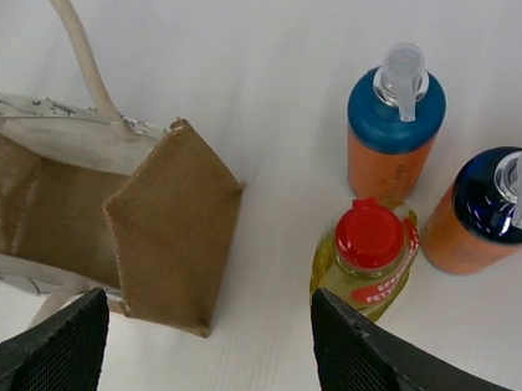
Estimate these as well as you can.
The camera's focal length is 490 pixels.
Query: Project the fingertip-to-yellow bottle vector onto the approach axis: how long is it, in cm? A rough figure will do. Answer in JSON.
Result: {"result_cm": 4}
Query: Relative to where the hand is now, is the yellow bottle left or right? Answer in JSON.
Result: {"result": "right"}
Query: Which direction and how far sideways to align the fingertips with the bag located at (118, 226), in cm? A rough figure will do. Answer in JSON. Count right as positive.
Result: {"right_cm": -6}
